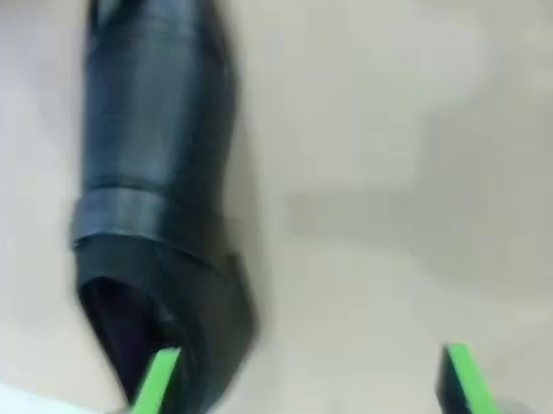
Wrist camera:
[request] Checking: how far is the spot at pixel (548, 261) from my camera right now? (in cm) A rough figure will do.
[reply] 23 cm
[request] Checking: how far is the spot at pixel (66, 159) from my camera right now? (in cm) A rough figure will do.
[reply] 31 cm
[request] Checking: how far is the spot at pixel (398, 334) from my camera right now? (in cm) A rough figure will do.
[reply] 27 cm
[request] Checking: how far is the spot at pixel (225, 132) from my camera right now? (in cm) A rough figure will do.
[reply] 24 cm
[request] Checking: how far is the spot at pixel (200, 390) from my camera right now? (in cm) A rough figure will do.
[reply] 23 cm
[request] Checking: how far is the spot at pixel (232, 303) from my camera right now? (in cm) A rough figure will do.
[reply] 26 cm
